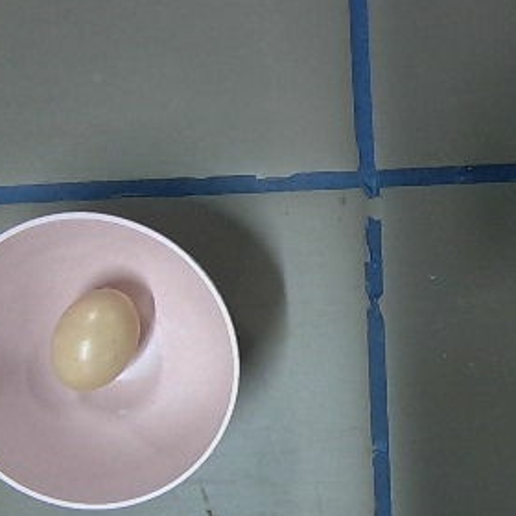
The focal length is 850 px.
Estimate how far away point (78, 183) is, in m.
0.47
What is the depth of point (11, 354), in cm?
46.3
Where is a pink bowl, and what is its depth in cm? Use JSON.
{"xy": [118, 443], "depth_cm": 47.2}
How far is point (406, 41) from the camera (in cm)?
46.2
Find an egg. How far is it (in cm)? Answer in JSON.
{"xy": [96, 330], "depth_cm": 44.7}
